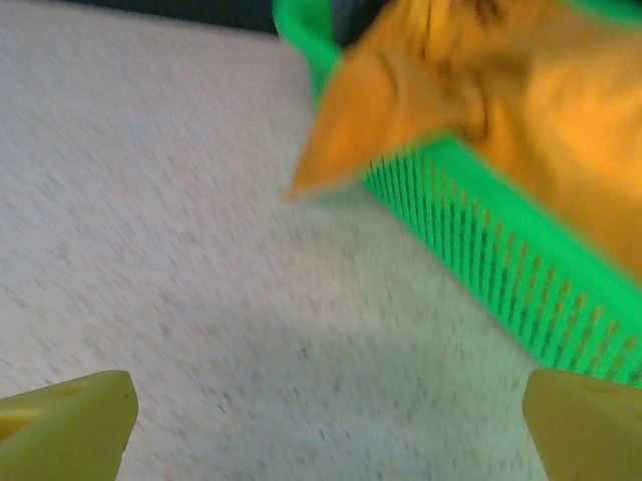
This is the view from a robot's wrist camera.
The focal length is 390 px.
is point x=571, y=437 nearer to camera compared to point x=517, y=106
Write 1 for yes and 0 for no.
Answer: 1
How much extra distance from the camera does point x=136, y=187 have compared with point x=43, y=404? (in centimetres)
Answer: Around 19.2 cm.
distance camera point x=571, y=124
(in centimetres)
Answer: Around 18.1 cm.
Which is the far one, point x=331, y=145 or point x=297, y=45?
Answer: Point x=297, y=45.
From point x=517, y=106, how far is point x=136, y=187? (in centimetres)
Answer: Around 23.5 cm.
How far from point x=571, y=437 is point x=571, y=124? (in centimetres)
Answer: Around 15.5 cm.
